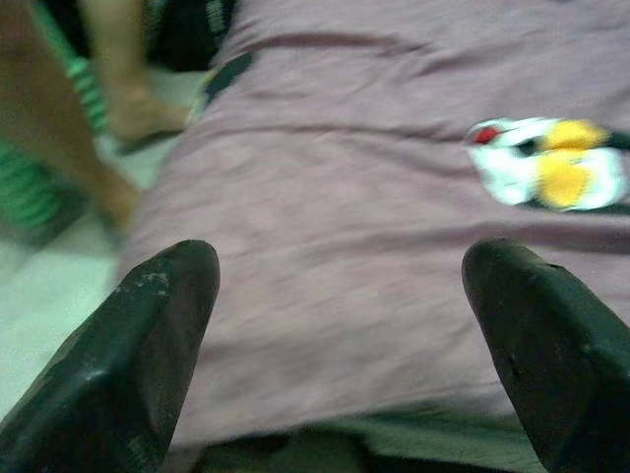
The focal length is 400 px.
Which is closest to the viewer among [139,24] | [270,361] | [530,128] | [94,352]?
[94,352]

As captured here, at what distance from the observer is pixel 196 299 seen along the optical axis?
88 mm

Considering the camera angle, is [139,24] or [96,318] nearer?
[96,318]

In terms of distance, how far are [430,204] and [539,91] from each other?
16.7 centimetres

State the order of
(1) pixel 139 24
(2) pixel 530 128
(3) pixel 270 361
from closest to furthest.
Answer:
(3) pixel 270 361
(2) pixel 530 128
(1) pixel 139 24

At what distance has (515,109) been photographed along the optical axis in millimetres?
299

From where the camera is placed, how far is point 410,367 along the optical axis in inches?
7.06

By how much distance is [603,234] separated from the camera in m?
0.21

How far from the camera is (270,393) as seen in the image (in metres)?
0.18

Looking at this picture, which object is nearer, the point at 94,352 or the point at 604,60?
the point at 94,352

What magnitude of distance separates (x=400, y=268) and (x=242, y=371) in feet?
0.30

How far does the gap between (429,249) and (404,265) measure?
0.74 inches

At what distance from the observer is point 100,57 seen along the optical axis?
0.82 meters

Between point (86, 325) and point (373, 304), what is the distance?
14.4cm

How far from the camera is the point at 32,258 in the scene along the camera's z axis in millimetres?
784

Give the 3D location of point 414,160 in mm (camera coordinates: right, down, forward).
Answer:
(66, -49, 265)

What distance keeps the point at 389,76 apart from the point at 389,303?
0.22 m

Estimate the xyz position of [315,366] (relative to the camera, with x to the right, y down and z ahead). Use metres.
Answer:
(0.000, 0.058, 0.176)

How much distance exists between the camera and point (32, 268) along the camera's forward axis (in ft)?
2.52

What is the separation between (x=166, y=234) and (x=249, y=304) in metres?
0.08

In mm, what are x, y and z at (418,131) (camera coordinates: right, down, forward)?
(73, -71, 280)

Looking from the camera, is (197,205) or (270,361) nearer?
(270,361)

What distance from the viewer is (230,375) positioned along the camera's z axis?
17.9cm
